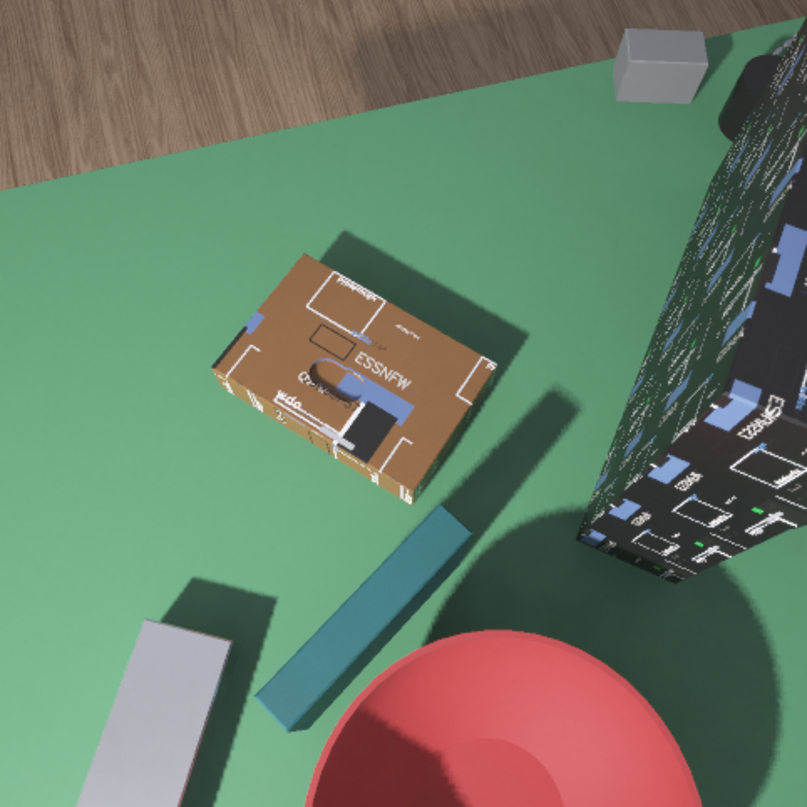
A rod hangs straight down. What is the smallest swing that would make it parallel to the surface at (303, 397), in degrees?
90
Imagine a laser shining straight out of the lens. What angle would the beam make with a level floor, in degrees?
68
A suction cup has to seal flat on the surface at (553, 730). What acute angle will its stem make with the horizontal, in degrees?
49
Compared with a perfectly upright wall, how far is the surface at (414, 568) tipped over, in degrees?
90
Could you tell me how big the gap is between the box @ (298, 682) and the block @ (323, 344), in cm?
1.8
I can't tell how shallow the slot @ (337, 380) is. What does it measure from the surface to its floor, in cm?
0.4
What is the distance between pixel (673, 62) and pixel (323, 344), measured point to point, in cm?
24.6
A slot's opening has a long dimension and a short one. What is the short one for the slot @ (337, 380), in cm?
1.4
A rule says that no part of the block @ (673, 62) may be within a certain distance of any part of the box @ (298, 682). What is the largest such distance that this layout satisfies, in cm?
27.4
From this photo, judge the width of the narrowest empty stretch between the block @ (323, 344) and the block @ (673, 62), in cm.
19.0
